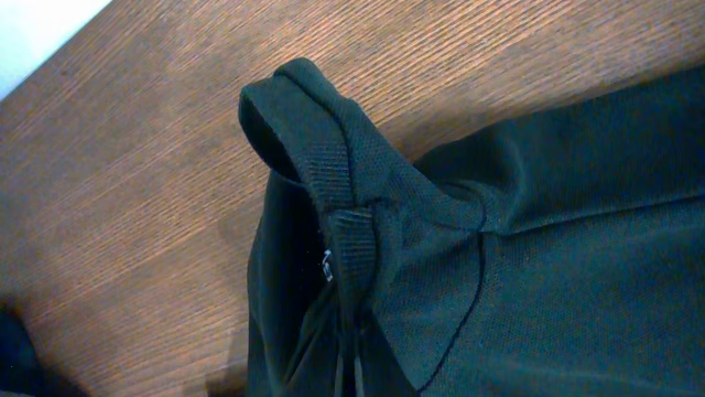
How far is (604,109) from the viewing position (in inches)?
5.74

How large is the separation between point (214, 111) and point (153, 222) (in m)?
0.080

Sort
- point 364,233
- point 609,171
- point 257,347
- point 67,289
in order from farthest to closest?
point 67,289
point 257,347
point 609,171
point 364,233

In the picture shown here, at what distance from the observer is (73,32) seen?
223mm

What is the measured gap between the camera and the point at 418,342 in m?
0.151

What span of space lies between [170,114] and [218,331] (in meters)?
0.132

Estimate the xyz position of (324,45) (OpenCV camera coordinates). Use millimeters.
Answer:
(-15, -77, 180)

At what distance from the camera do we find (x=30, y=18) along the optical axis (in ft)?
0.667

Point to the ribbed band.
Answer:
[329, 165]

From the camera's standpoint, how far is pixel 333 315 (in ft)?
0.281

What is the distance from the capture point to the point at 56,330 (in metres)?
0.252

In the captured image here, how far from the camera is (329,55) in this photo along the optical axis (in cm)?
18.0

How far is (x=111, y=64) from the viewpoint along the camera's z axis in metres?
0.218

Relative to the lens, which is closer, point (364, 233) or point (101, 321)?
point (364, 233)

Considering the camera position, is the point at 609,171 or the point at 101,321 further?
the point at 101,321

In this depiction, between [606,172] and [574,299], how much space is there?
56 millimetres

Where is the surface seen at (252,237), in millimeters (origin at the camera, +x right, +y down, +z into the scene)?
(-57, 22, 202)

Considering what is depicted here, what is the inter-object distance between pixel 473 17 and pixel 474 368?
0.163m
